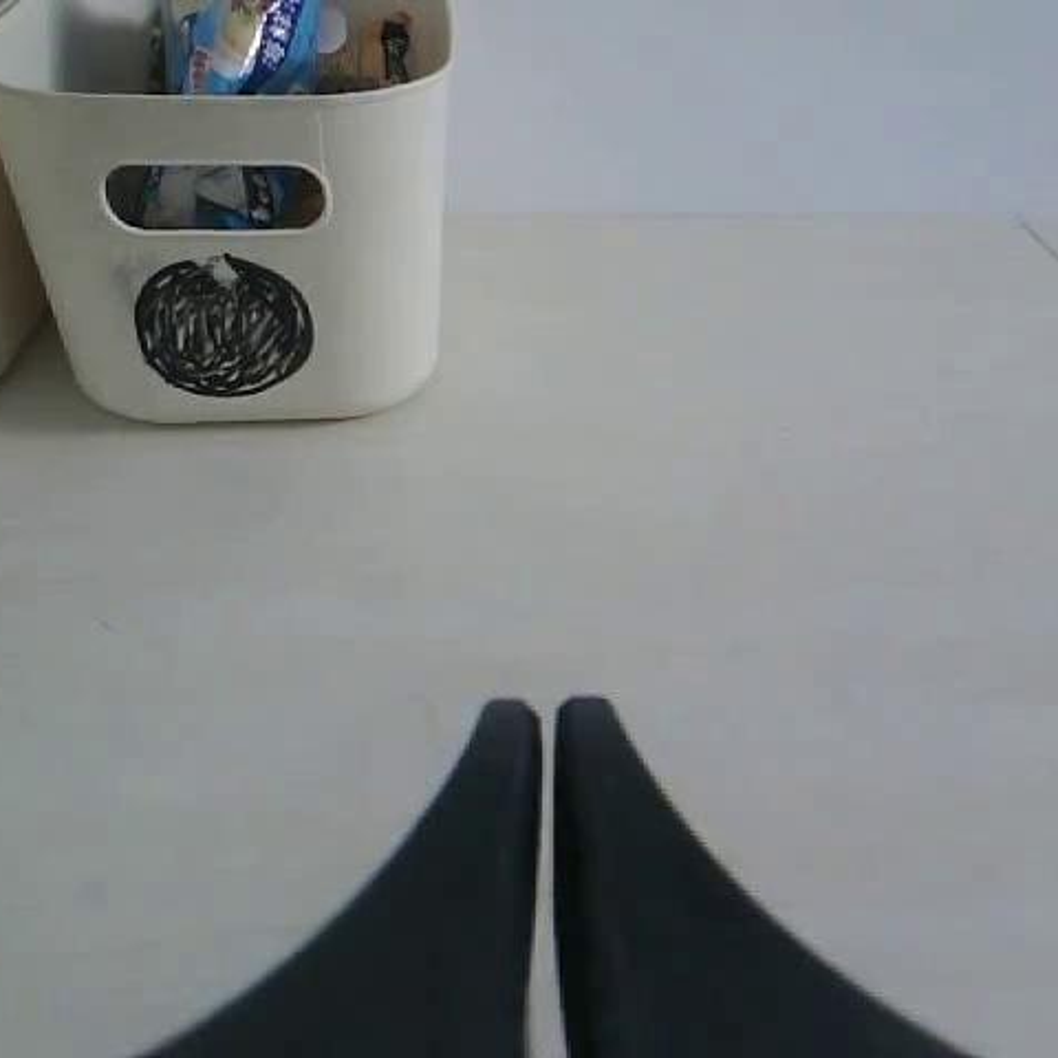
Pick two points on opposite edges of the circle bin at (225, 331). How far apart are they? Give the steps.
True span ≈ 15.6 cm
Opposite edges: (23, 211), (441, 211)
Apparent span = 441 − 23 = 418 px
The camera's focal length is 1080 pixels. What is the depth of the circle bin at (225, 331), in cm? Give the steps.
Distance from the camera = focal length × true span ÷ apparent span = 1080 × 15.6 ÷ 418 = 40.3 cm
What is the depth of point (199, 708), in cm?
33.9
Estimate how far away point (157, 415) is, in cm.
46.0
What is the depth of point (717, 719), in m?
0.341
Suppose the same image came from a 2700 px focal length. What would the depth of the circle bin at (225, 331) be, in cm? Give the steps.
Distance from the camera = focal length × true span ÷ apparent span = 2700 × 15.6 ÷ 418 = 100.8 cm
